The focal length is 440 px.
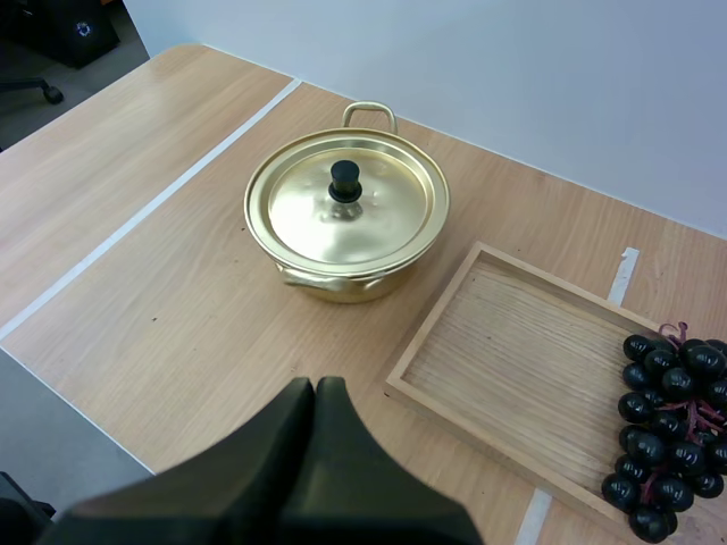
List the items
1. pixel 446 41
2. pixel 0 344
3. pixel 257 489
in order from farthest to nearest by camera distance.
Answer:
pixel 446 41 → pixel 0 344 → pixel 257 489

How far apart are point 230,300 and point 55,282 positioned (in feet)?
0.561

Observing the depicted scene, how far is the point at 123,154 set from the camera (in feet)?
1.666

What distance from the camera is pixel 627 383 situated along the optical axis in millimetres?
330

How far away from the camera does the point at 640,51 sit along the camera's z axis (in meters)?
0.352

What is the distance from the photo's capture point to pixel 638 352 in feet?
1.076

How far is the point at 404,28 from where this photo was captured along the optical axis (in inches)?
17.70

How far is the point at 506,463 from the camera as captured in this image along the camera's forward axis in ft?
1.012

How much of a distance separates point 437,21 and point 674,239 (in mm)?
315

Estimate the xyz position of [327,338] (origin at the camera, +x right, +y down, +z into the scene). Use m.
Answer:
(-0.033, 0.053, 0.375)

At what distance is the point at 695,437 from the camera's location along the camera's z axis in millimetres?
282

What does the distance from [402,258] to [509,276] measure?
122 mm

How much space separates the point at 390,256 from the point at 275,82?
0.378m

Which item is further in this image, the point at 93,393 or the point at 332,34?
the point at 332,34

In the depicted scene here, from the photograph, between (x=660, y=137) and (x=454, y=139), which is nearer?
(x=660, y=137)

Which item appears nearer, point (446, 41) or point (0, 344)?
point (0, 344)

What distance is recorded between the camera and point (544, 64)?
0.400m

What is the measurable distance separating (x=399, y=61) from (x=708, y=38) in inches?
10.82

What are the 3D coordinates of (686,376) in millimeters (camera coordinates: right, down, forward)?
(214, 67, 291)

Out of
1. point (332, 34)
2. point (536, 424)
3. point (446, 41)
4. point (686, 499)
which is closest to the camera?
point (686, 499)

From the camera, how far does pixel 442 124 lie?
1.684 ft

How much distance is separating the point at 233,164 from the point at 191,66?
22.2cm

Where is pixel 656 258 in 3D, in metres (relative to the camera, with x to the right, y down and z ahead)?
(0.276, -0.018, 0.415)
